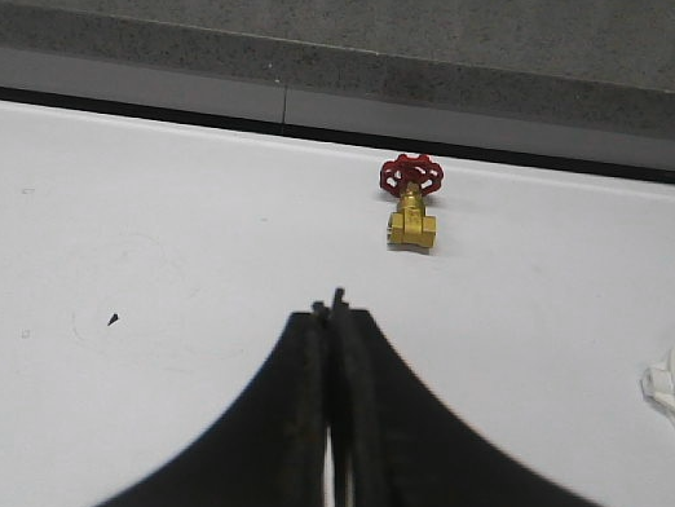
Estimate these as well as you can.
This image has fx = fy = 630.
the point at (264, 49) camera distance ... 52.0 cm
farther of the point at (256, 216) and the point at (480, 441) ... the point at (256, 216)
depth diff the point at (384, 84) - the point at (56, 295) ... 11.8 cm
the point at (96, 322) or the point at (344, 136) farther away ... the point at (344, 136)
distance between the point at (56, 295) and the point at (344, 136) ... 28.9 cm
